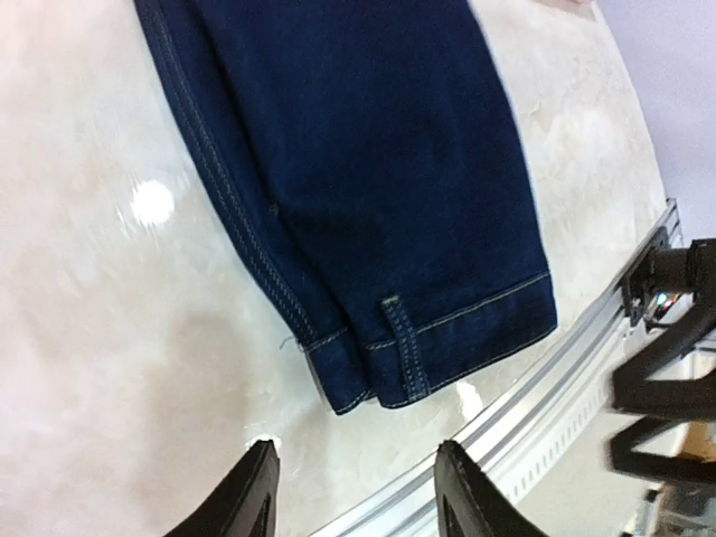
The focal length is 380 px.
Prompt: Could you work out the full three-part move from my fingertips to the denim at (349, 131)?
Response: 0.4 centimeters left, 6.8 centimeters up and 15.2 centimeters forward, relative to the hand.

